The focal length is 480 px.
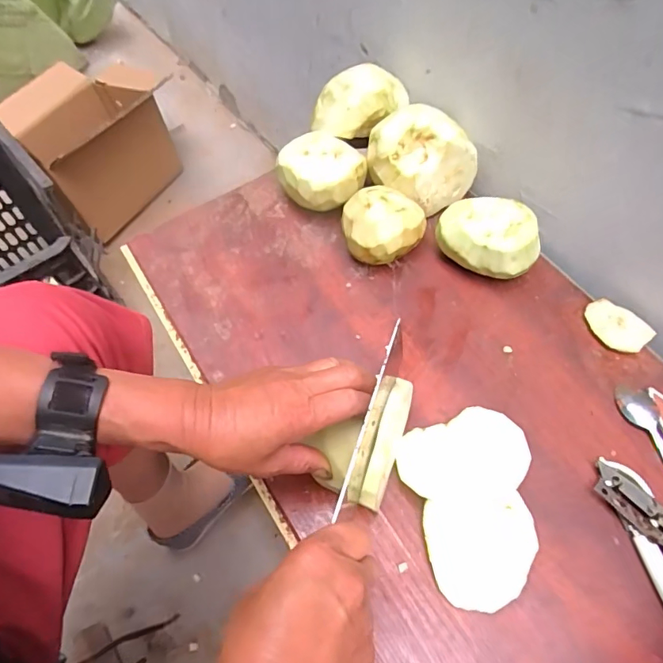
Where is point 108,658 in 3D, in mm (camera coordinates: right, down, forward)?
(-282, 413, 603)

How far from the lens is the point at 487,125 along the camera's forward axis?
536 mm

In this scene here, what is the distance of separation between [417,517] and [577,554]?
0.446 feet

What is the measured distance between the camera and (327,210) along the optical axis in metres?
0.578

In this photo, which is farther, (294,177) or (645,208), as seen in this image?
(294,177)

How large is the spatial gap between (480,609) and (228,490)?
1.256 ft

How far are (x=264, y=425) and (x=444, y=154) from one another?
380 millimetres

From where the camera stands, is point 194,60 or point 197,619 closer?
point 197,619

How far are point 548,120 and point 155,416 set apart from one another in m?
0.452

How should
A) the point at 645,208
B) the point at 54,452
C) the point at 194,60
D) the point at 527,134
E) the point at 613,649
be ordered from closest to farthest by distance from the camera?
the point at 54,452 → the point at 613,649 → the point at 645,208 → the point at 527,134 → the point at 194,60

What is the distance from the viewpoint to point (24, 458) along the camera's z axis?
0.294 meters

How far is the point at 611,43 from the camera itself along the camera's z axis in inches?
15.40

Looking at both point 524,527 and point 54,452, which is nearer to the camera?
point 54,452

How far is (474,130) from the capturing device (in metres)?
0.552

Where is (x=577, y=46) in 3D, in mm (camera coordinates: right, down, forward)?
(210, -244, 413)

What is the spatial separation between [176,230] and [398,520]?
1.409ft

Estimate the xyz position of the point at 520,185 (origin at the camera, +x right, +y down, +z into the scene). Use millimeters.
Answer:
(211, -163, 541)

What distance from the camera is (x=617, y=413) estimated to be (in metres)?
0.459

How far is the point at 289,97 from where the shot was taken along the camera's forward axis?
3.022ft

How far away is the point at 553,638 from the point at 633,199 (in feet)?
1.270

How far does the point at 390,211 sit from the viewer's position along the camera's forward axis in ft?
1.657

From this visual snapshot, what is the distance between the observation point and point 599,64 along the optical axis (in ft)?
1.336

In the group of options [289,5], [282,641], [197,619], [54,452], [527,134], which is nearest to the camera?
[282,641]
